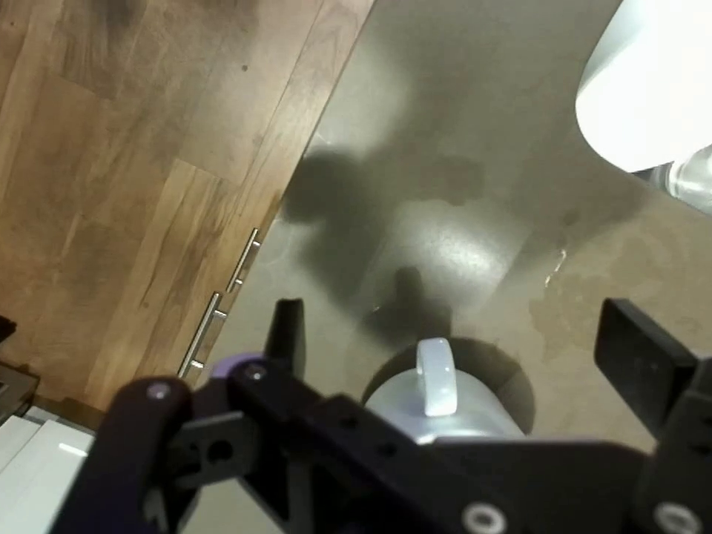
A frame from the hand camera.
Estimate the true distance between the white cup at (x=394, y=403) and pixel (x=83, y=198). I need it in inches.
44.4 inches
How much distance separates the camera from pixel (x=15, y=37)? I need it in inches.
42.2 inches
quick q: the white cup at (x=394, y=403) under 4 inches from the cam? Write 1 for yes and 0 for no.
0
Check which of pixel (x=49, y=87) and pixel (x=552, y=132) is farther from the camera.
pixel (x=49, y=87)
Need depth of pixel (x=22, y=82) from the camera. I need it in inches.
43.2 inches
